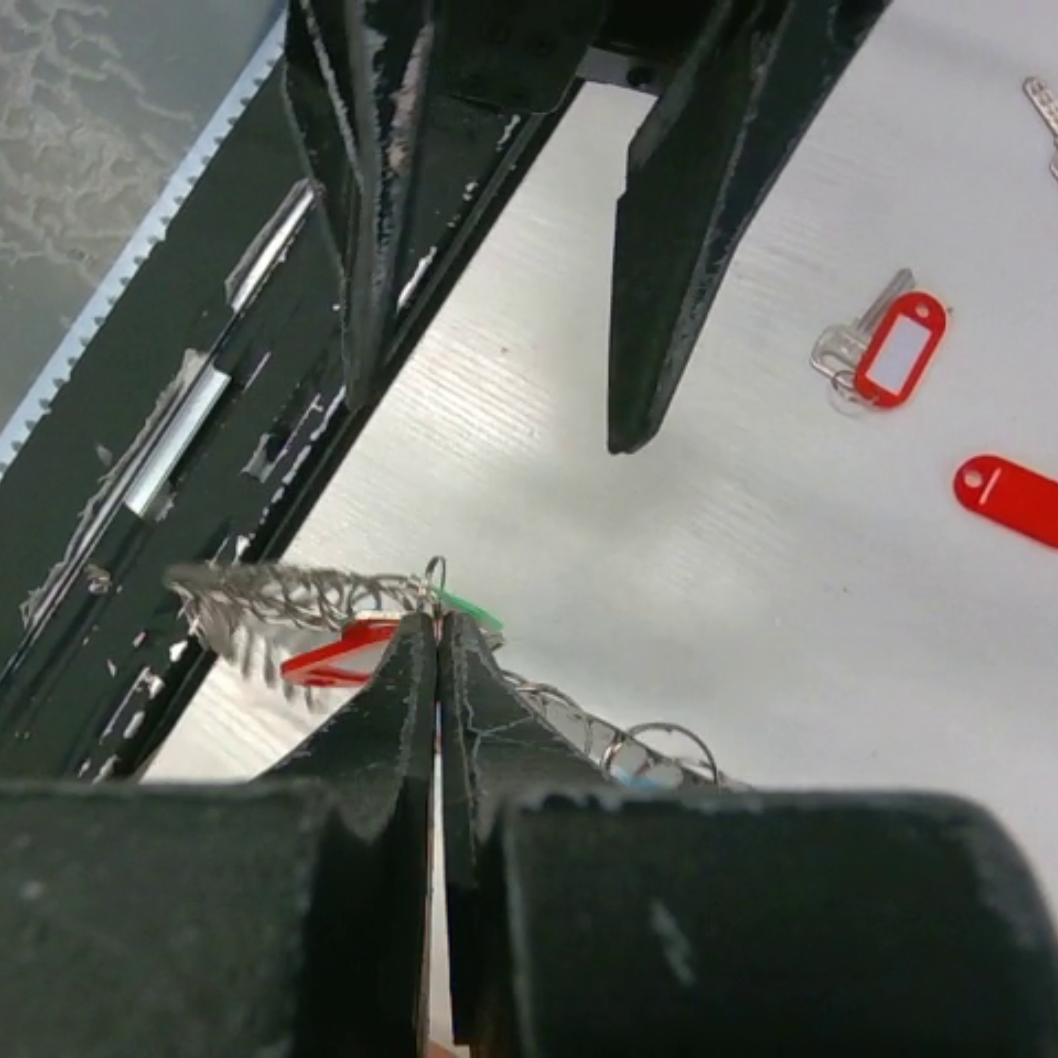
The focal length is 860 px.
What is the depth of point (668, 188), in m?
0.16
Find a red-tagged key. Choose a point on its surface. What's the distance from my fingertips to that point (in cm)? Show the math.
Where the fingertips would meet: at (440, 629), depth ≈ 14.9 cm
Red-tagged key: at (992, 486), depth ≈ 30.9 cm
Ahead = object depth − fingertip depth = 30.9 − 14.9 = 16.0 cm
Right of the fingertips ≈ 19.8 cm
Down from the fingertips ≈ -3.3 cm
Total distance = √(ahead² + right² + down²) = √(16.0² + 19.8² + (-3.3)²) = 25.7 cm
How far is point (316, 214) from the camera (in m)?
0.37
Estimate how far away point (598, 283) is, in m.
0.35
